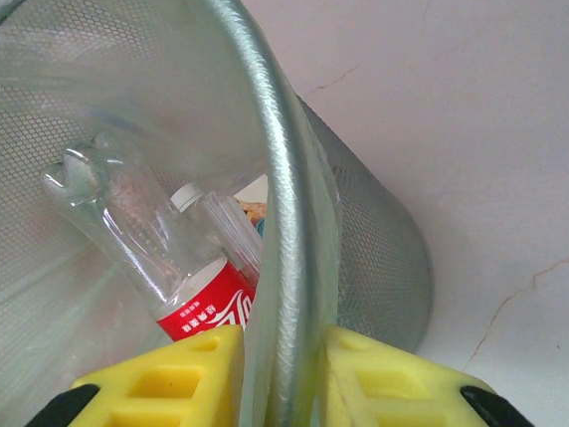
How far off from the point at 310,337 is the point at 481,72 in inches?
13.02

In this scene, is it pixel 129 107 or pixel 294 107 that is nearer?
pixel 294 107

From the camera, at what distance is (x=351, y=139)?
1.237 ft

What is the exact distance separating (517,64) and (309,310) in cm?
33.3

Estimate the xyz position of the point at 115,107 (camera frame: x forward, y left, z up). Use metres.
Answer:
(0.225, 0.099, 0.062)

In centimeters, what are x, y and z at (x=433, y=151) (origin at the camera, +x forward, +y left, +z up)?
(33.9, -12.8, 5.3)

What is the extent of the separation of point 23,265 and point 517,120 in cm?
37.1

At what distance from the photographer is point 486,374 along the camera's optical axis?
298mm

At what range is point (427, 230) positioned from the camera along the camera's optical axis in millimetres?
333

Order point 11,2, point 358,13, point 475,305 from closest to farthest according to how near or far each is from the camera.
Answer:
point 11,2
point 475,305
point 358,13

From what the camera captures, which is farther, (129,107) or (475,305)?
(475,305)

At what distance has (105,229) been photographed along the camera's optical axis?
244 millimetres

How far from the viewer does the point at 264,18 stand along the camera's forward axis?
0.451 meters

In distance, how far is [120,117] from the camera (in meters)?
0.232

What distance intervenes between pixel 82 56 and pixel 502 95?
30.8cm

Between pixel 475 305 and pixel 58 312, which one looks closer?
pixel 58 312

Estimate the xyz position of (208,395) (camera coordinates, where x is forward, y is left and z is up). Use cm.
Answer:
(6.2, 1.2, -2.9)

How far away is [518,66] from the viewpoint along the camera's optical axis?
1.033 feet

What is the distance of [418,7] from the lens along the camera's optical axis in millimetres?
362

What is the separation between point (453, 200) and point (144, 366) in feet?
1.005

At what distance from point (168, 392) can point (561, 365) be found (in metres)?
0.305

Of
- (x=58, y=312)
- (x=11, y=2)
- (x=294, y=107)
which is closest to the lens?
(x=294, y=107)

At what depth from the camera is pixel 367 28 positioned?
0.385m
